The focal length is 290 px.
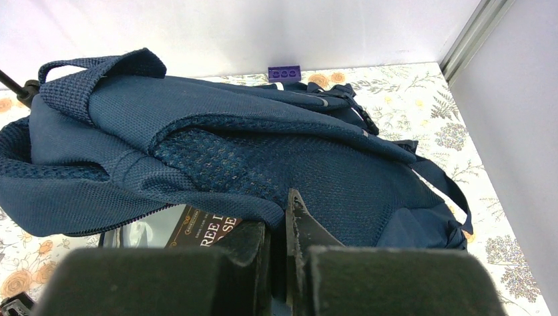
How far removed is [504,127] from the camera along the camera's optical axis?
0.470m

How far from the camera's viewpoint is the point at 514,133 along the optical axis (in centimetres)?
45.2

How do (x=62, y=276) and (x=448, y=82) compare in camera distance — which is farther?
(x=448, y=82)

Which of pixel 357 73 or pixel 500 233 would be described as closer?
pixel 500 233

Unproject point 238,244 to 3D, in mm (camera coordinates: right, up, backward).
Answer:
(-11, -24, -79)

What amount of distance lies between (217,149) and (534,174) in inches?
20.17

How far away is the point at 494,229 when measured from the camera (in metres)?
0.427

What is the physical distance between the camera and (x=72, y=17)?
0.451m

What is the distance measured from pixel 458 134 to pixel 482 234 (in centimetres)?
17.8

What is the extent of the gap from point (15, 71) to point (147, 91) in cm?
61.9

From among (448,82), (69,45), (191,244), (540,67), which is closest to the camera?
(191,244)

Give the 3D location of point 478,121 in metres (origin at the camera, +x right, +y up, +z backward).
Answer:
(0.367, 0.066, -0.523)

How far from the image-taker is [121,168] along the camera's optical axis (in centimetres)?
9.7

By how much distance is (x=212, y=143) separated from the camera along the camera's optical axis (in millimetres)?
106

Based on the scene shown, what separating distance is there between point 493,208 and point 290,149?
445 mm

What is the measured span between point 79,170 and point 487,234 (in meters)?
0.513

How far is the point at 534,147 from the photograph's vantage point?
0.419 m

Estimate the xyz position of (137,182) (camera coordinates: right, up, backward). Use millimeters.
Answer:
(-47, -8, -95)

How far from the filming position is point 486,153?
19.88 inches

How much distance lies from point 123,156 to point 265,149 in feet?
0.207

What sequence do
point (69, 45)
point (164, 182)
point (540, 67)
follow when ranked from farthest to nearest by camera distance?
point (69, 45), point (540, 67), point (164, 182)

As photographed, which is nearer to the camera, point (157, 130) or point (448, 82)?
point (157, 130)

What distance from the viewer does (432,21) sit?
503mm
